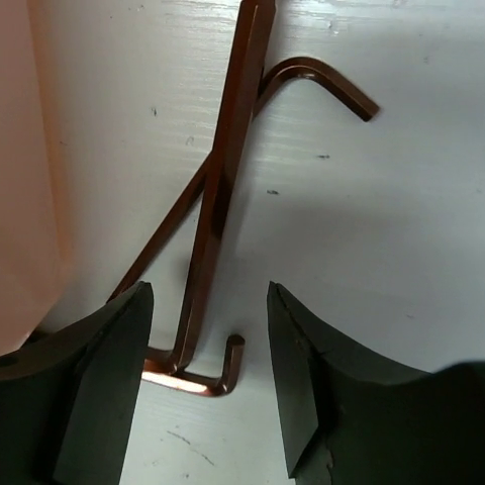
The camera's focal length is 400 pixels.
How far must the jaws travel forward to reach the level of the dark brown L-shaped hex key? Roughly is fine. 4 centimeters.
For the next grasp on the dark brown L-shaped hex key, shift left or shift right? Right.
